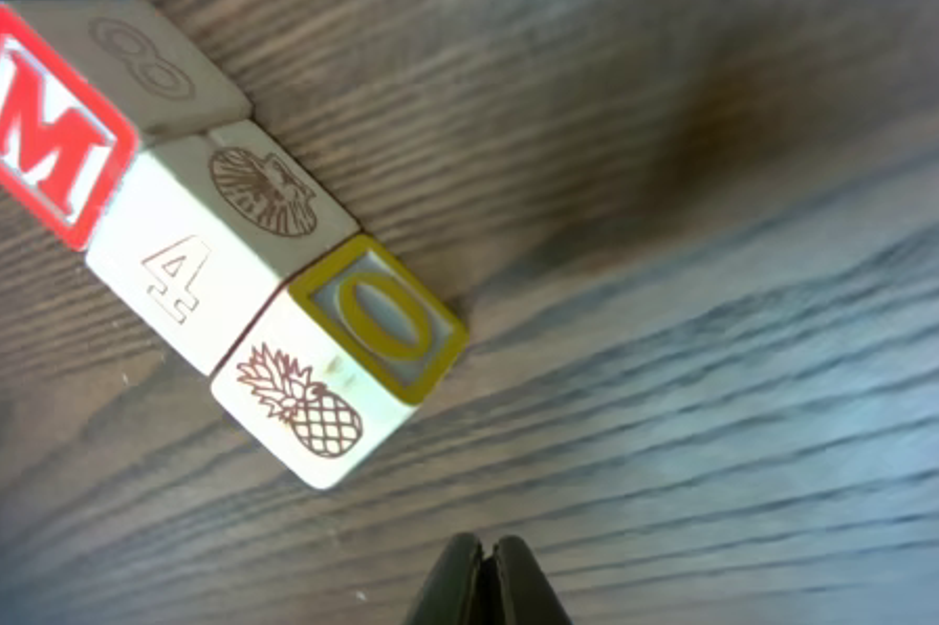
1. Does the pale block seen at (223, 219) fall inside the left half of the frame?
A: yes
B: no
A
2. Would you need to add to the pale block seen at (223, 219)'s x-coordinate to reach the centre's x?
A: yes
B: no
A
